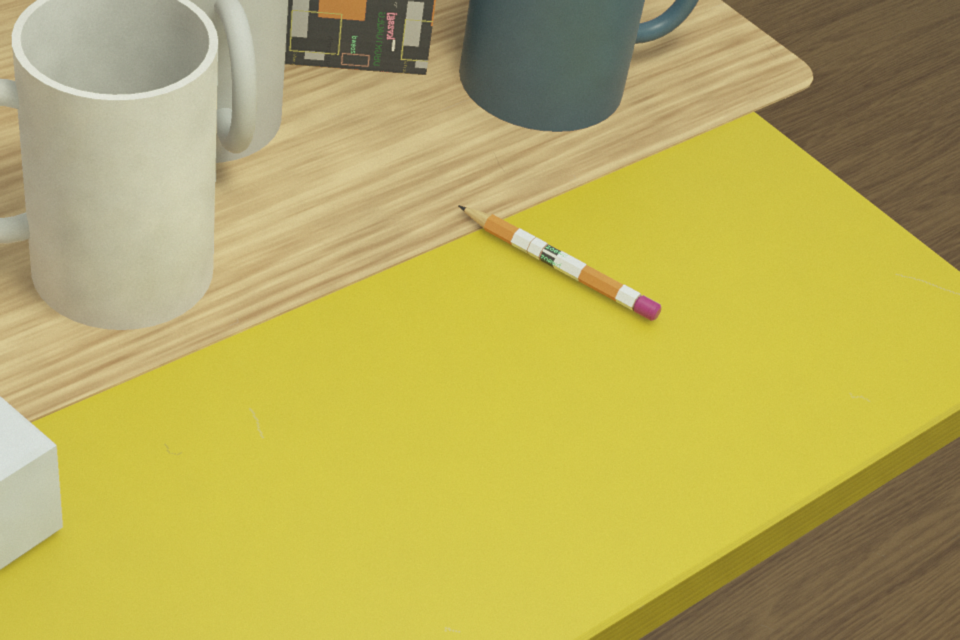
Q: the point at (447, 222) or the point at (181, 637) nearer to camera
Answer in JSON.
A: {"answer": "point at (181, 637)"}
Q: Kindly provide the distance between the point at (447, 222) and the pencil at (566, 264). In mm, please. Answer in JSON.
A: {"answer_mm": 57}
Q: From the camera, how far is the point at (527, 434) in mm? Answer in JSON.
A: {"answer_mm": 637}
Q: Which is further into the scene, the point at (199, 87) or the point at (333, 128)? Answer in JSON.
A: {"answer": "point at (333, 128)"}
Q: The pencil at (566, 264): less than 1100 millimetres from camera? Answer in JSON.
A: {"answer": true}
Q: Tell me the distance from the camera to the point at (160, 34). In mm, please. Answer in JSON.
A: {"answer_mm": 630}
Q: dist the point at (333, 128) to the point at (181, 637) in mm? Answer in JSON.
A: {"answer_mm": 280}
